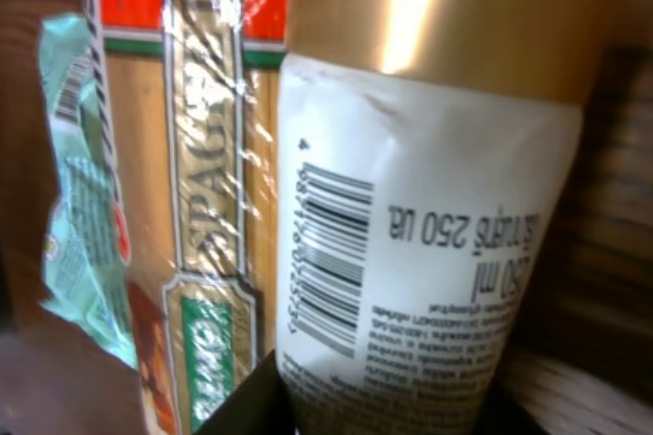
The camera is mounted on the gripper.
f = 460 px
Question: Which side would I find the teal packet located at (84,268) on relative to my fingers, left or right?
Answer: left

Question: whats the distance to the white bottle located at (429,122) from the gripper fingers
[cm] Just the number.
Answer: 6.1

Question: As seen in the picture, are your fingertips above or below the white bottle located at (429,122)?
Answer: below

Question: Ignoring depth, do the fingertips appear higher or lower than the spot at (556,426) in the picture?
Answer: higher

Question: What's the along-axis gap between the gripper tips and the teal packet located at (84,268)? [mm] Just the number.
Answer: 68

